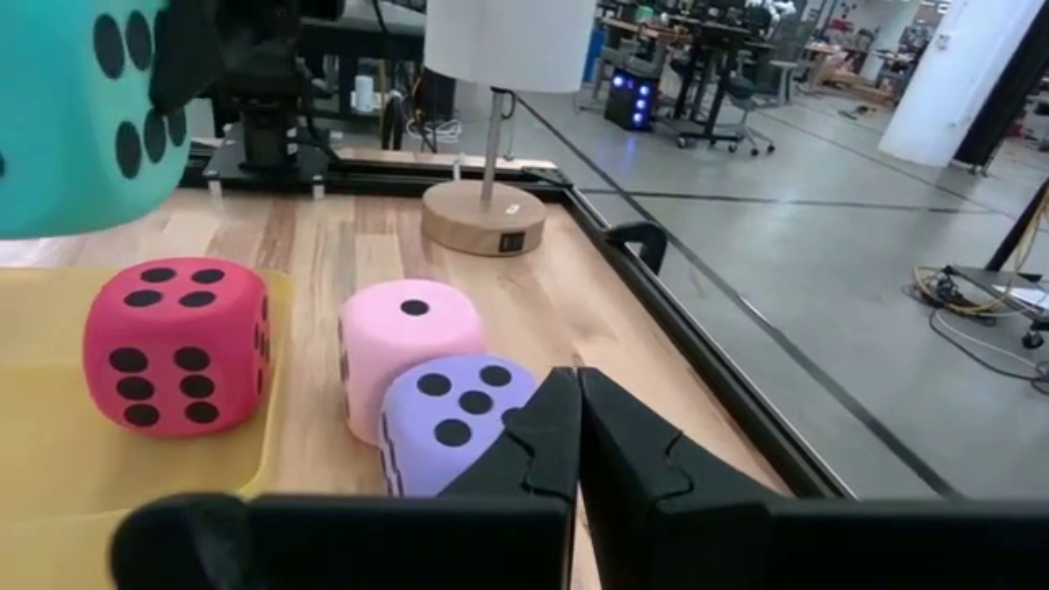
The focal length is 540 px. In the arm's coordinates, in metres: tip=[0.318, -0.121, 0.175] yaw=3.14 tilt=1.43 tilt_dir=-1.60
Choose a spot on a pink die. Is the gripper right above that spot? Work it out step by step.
Pink die: pixel (410, 348)
Going straight down, the gripper lands: below the image
Offset right in the image ≈ -0.057 m
Offset up in the image ≈ 0.152 m
Image right, in the arm's axes = (cos(yaw), sin(yaw)) = (cos(3.14), sin(3.14)) = (-1.000, 0.002)
Image up, in the arm's axes = (-sin(yaw), cos(yaw)) = (-0.002, -1.000)
Move = offset right × image right + offset up × image up = -0.057 × (-1.000, 0.002) + 0.152 × (-0.002, -1.000) = (0.057, -0.152) m
Goal = tip + move = (0.318, -0.121) + (0.057, -0.152) = (0.375, -0.273) m
Length of the move = √(0.057² + (-0.152)²) = 0.162 m
Lined up (within 0.02 m)? 0.162 ≥ 0.02, so no
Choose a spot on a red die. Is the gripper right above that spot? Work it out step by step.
Red die: pixel (172, 361)
Going straight down, the gripper lands: below the image
Offset right in the image ≈ -0.178 m
Offset up in the image ≈ 0.139 m
Image right, in the arm's axes = (cos(yaw), sin(yaw)) = (cos(3.14), sin(3.14)) = (-1.000, 0.002)
Image up, in the arm's axes = (-sin(yaw), cos(yaw)) = (-0.002, -1.000)
Move = offset right × image right + offset up × image up = -0.178 × (-1.000, 0.002) + 0.139 × (-0.002, -1.000) = (0.178, -0.139) m
Goal = tip + move = (0.318, -0.121) + (0.178, -0.139) = (0.496, -0.260) m
Length of the move = √(0.178² + (-0.139)²) = 0.226 m
Lined up (within 0.02 m)? 0.226 ≥ 0.02, so no
